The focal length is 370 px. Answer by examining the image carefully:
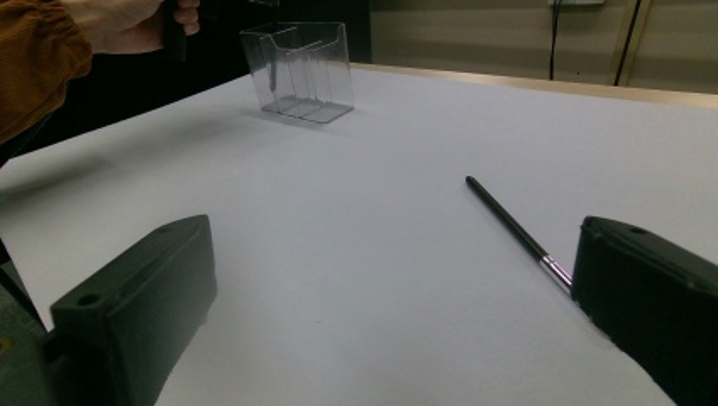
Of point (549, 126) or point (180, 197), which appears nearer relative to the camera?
point (180, 197)

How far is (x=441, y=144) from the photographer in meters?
0.358

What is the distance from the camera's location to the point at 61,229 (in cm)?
31.8

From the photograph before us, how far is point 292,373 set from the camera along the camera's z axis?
0.595 feet

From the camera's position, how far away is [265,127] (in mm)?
453

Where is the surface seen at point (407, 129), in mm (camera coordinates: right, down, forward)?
(53, -79, 396)

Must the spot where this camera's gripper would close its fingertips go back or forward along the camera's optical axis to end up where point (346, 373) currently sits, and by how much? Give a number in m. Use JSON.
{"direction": "forward", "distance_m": 0.065}

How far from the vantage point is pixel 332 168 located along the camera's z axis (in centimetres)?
34.7

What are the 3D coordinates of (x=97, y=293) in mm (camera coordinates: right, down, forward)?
(-41, 14, 57)

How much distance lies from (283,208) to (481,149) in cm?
18.7

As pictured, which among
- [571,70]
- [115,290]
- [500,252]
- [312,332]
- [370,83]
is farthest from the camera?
[571,70]

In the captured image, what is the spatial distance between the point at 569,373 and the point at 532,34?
149.4 cm

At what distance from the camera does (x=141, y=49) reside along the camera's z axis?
0.399 metres

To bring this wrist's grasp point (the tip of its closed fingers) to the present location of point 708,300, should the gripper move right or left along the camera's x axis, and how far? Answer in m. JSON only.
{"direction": "right", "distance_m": 0.047}

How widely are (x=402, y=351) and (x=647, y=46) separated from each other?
149.7cm

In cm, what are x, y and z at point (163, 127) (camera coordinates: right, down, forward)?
(-26.6, -10.2, 49.9)

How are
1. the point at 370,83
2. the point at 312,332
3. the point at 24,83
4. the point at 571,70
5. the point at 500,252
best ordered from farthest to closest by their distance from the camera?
the point at 571,70
the point at 370,83
the point at 24,83
the point at 500,252
the point at 312,332

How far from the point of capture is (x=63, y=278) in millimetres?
263

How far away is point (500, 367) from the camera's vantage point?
169 millimetres

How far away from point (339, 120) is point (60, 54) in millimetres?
275

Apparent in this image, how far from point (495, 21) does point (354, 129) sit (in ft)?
4.246

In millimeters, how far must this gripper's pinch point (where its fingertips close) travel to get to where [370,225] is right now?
157

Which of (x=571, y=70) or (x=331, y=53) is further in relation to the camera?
(x=571, y=70)

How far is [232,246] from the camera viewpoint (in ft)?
0.885

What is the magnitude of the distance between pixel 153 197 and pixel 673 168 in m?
0.439

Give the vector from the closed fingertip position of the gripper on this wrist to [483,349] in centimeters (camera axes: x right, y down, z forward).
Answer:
(5.2, 6.5, 6.6)

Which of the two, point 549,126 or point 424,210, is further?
point 549,126
